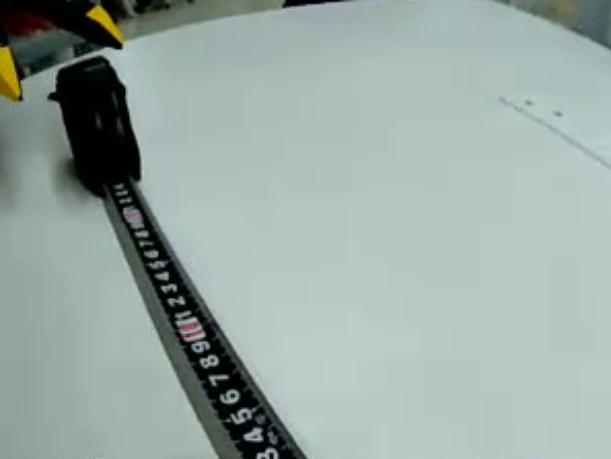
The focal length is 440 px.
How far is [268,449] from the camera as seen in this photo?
0.485 ft

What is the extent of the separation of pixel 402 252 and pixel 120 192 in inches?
7.37

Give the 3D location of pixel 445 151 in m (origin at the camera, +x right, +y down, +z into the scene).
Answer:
(0.106, -0.060, 0.316)

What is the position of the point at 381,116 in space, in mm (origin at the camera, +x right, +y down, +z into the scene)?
(64, -96, 356)

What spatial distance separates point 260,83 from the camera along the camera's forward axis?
421 millimetres

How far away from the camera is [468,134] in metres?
0.337

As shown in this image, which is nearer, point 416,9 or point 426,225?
point 426,225

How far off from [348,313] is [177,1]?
4.558 metres

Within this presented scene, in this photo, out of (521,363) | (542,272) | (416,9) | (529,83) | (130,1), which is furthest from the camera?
(130,1)

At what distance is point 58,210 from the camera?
0.278m

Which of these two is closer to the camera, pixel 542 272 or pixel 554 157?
pixel 542 272

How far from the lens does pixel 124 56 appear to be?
0.553 metres

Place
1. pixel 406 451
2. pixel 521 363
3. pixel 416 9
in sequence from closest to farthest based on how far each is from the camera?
pixel 406 451, pixel 521 363, pixel 416 9

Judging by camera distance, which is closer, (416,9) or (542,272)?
(542,272)

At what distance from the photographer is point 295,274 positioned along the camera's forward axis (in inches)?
8.94

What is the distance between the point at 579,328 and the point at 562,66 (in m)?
0.462

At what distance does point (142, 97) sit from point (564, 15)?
181.82 inches

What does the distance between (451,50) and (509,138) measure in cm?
22.9

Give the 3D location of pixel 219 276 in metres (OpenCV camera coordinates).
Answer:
(-0.046, 0.025, 0.226)

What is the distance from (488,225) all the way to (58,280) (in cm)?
26.3

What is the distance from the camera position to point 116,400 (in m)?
0.172

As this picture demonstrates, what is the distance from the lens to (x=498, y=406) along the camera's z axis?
17.0cm

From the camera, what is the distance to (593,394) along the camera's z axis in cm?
16.9
